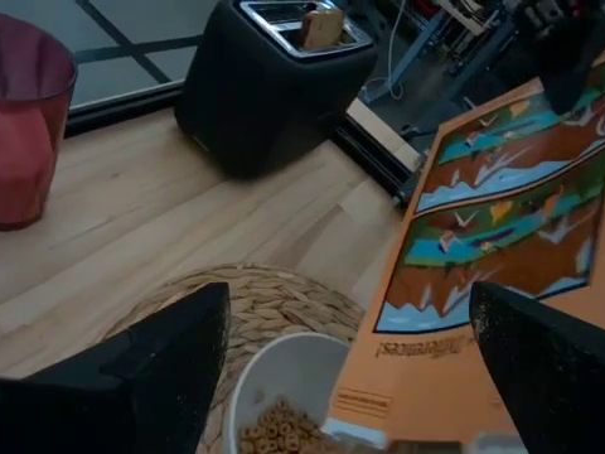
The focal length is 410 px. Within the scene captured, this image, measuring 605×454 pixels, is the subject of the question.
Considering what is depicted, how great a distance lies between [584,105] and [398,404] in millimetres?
243

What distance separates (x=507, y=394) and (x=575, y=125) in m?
0.26

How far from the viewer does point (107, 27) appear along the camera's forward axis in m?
1.98

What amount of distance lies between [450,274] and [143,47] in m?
2.16

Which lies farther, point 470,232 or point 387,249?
point 387,249

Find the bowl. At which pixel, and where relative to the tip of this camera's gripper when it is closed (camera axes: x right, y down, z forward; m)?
(293, 402), offset (-0.023, 0.139, 0.258)

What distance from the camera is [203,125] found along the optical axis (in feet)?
1.61

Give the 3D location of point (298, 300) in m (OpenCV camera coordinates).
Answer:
(-0.004, 0.081, 0.450)

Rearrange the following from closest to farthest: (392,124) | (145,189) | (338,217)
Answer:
(145,189), (338,217), (392,124)

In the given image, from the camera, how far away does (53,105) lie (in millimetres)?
278

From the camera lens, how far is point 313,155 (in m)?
0.64

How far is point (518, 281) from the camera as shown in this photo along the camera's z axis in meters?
0.22

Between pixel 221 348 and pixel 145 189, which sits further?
pixel 145 189

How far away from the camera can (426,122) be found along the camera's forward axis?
299.3cm

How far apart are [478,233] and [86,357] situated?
26.2 cm

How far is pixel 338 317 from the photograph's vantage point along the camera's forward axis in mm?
466

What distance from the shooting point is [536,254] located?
8.64 inches

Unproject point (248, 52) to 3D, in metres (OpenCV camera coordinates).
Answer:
(-0.054, -0.178, 0.418)
